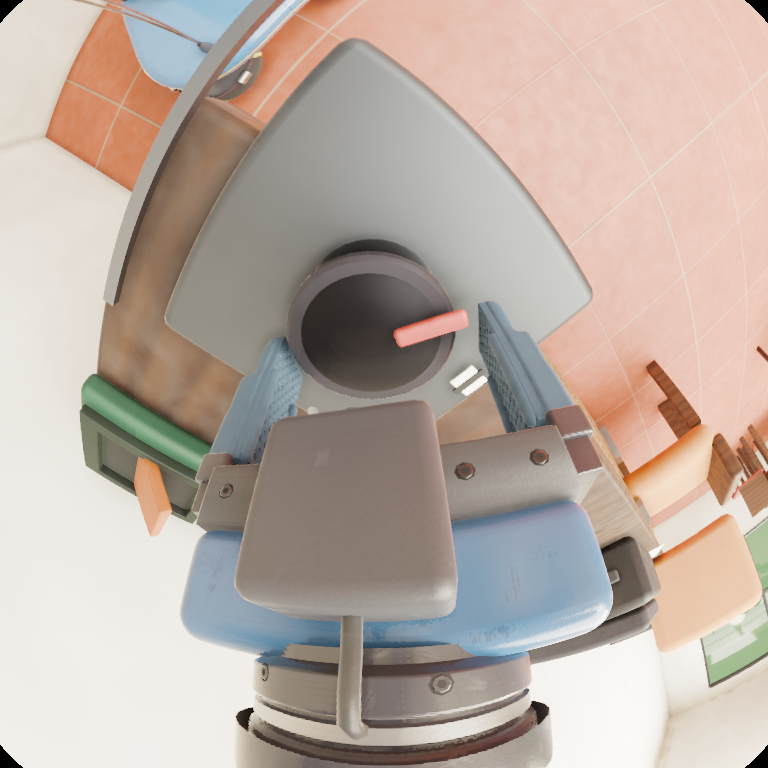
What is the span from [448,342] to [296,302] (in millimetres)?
66

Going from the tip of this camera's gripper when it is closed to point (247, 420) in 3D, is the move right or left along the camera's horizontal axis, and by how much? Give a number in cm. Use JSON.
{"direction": "left", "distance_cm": 5.0}

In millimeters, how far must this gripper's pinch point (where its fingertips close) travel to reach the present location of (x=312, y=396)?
75

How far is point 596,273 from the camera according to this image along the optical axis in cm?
93.4

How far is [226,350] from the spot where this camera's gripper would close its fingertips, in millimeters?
101

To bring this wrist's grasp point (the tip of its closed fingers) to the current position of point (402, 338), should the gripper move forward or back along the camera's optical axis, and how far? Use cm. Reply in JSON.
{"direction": "back", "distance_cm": 3.3}

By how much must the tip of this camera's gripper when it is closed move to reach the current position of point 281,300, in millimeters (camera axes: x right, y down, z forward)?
(-55, -24, 4)

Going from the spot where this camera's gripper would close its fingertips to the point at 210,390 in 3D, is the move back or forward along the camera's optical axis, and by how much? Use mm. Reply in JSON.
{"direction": "forward", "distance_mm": 86}

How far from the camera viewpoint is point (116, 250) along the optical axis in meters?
0.125

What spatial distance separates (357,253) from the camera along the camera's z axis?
0.371 ft

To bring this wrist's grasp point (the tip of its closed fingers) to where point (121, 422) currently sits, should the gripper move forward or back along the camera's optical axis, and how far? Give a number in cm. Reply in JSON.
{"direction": "forward", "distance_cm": 7.2}

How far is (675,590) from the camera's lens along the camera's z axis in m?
0.828

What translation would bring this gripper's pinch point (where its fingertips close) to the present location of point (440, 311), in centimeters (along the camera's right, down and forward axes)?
(2.3, -0.8, -3.2)

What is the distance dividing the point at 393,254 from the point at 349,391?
6.9cm

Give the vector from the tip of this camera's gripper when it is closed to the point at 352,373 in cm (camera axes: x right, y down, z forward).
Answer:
(-1.4, 1.7, -1.6)

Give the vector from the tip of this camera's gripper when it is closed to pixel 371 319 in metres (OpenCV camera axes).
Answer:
(-0.005, -0.004, -0.034)

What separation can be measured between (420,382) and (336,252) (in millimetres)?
72

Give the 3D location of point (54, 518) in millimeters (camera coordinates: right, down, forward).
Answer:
(-467, 191, 244)

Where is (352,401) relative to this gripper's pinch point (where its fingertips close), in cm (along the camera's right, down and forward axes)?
(-2.1, 3.3, 5.4)

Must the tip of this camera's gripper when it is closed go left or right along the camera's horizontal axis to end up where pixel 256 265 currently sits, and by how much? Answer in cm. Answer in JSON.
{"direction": "left", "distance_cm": 6.6}
